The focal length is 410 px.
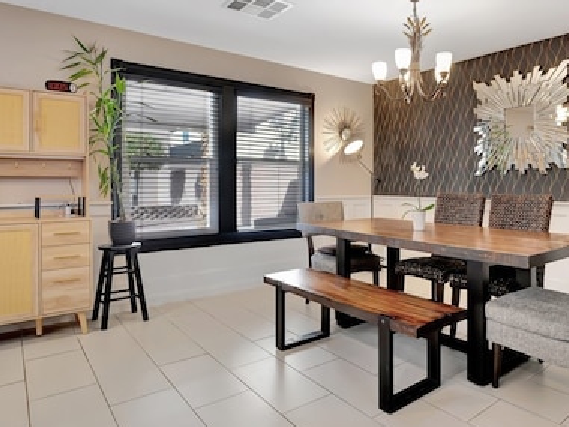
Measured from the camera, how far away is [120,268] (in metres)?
3.95

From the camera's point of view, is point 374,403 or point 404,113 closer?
point 374,403

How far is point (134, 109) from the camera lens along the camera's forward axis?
4.12 meters

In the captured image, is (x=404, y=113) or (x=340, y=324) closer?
(x=340, y=324)

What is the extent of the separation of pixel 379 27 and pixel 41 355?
3572 millimetres

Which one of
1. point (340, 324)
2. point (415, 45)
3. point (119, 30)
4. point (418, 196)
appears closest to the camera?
point (415, 45)

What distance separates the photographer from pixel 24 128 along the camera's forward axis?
3.32 metres

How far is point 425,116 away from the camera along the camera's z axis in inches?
190

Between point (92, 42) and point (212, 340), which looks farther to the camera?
point (92, 42)

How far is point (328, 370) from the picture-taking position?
2579mm

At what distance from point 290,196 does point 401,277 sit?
2.06m

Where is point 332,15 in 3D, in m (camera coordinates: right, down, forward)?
(0.42, -1.66, 3.29)

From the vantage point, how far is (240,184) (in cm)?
473

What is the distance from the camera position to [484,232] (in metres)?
2.68

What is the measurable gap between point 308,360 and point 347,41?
2909mm

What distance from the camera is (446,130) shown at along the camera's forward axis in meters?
4.55

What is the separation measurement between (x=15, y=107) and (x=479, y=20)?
3.66 metres

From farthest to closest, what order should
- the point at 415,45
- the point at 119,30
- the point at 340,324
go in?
the point at 119,30 → the point at 340,324 → the point at 415,45

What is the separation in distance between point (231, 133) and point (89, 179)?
1.42 m

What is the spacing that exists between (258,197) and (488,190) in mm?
2597

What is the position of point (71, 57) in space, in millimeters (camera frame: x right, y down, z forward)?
(-1734, -1318, 3726)

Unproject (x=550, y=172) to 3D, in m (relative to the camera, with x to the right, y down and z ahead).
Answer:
(2.58, -0.40, 3.53)

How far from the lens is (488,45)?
3734mm
